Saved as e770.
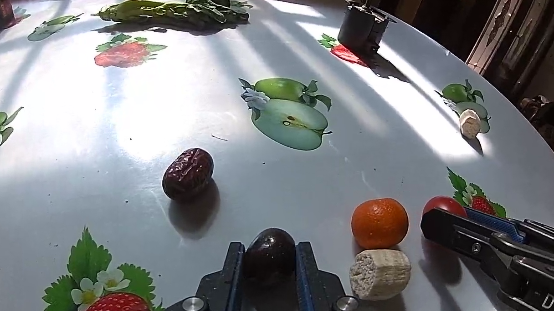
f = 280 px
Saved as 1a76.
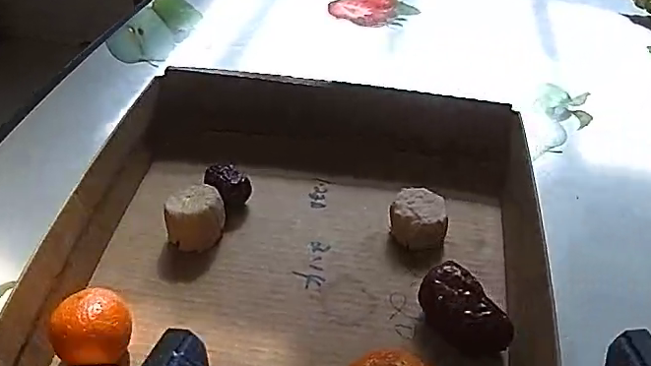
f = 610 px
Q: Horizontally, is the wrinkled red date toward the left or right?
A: right
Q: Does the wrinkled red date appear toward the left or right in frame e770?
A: left
